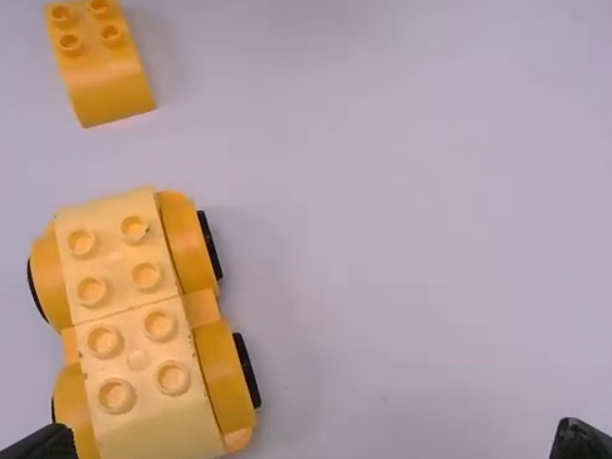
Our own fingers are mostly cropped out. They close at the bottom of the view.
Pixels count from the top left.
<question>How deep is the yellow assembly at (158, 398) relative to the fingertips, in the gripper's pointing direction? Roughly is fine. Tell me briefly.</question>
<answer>38 mm ahead.</answer>
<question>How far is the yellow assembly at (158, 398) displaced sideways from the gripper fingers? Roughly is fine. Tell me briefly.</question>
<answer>Should be 43 mm to the left.</answer>
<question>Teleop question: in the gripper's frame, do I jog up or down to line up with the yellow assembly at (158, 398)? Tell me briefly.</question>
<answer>Shift down.</answer>
